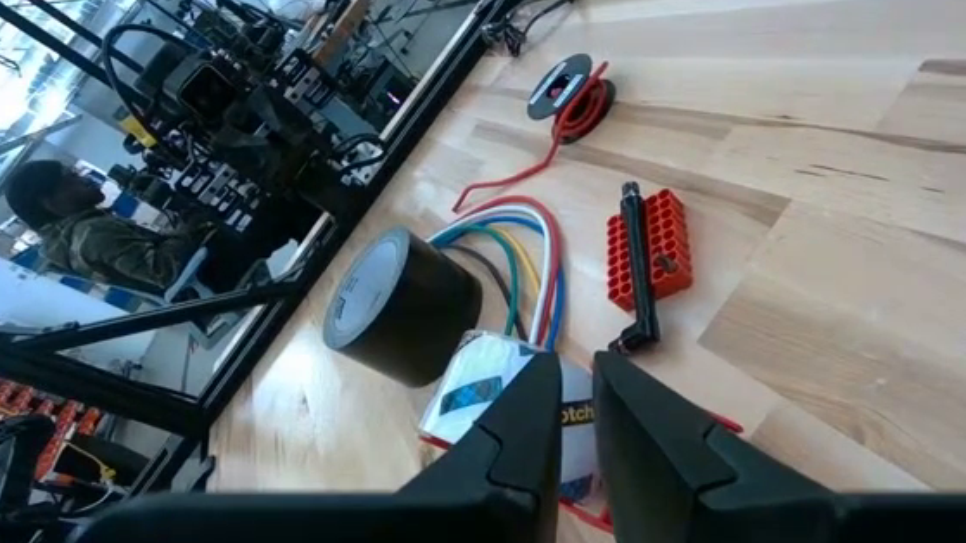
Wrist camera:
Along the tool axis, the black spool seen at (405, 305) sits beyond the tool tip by 256 mm.
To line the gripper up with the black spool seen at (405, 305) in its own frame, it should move 96 mm left and 100 mm down.
